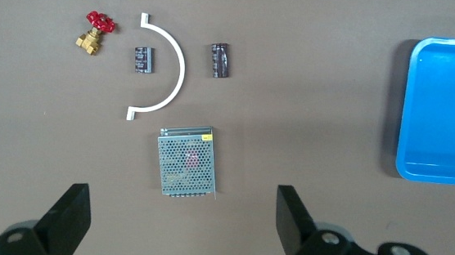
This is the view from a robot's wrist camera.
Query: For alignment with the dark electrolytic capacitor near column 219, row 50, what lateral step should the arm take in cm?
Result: Estimate: 3.9 centimeters to the right.
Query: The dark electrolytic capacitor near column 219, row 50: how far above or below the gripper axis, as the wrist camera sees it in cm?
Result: 8.5 centimeters up relative to the gripper axis.
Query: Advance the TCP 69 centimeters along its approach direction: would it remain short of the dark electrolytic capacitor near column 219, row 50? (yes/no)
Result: No.
